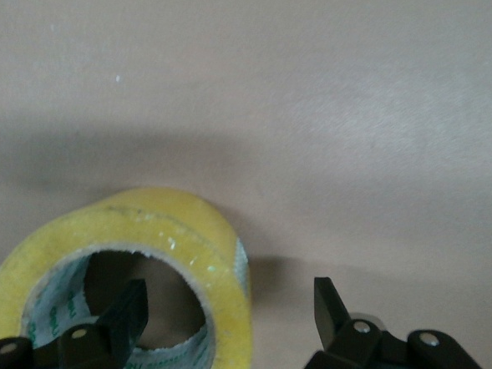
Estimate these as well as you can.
Does aligning the hand with the tape involve moving right? no
depth of the tape
A rough figure will do. 5 in
